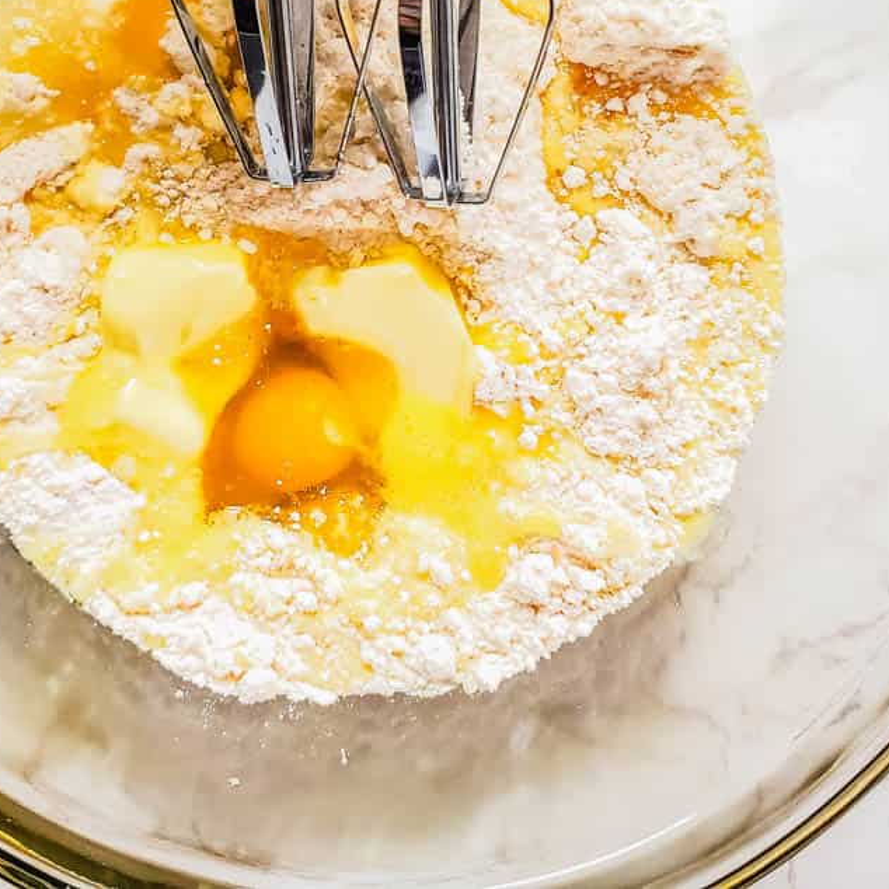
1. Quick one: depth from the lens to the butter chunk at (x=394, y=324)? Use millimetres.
In camera coordinates, the butter chunk at (x=394, y=324) has a depth of 376 millimetres.
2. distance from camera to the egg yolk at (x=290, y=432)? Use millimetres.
The camera sees the egg yolk at (x=290, y=432) at a depth of 384 millimetres.
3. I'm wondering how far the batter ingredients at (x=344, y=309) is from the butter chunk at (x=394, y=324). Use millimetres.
The direct distance between the butter chunk at (x=394, y=324) and the batter ingredients at (x=344, y=309) works out to 13 millimetres.
